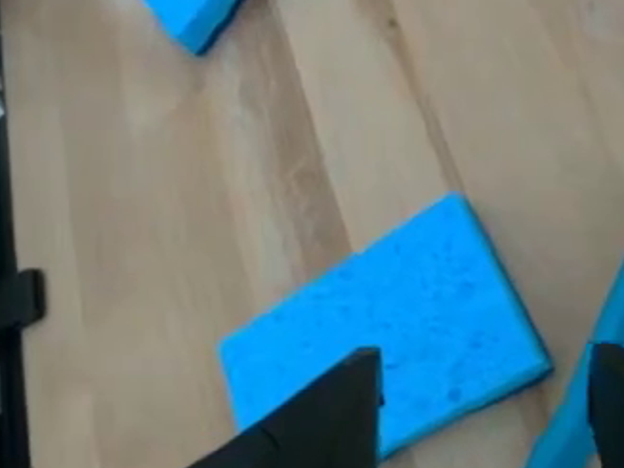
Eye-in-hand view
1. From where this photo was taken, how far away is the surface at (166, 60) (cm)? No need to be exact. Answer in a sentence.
From the lens, the surface at (166, 60) is about 31 cm away.
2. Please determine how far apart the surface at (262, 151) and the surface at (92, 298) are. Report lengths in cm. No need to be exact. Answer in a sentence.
A straight line from the surface at (262, 151) to the surface at (92, 298) would be 11 cm long.
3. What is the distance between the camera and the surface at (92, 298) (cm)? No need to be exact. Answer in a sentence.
The distance from the camera to the surface at (92, 298) is 30 cm.
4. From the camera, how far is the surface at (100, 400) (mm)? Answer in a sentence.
The surface at (100, 400) appears at a camera distance of 279 mm.
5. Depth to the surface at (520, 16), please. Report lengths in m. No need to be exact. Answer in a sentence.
From where the picture was taken, the surface at (520, 16) is about 0.21 m away.
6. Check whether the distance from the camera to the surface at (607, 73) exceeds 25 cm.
no
